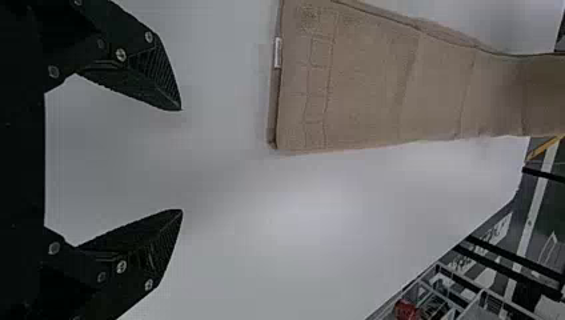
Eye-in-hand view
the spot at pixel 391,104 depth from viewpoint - 39.6cm.
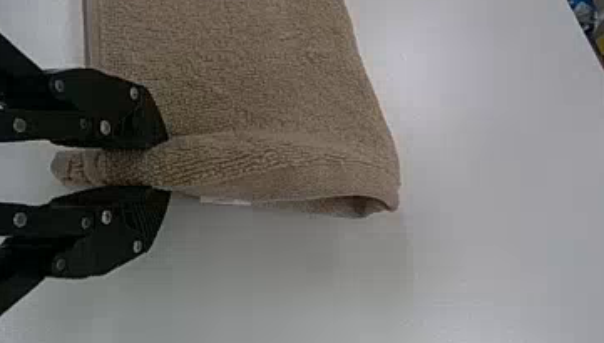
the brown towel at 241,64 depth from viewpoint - 23.6cm.
